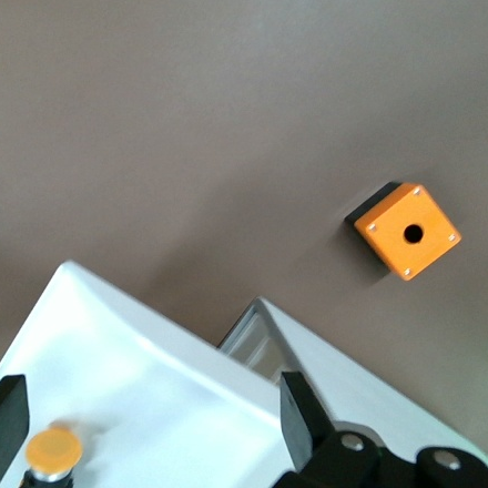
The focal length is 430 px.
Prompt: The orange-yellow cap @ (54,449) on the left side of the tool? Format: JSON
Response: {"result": true}

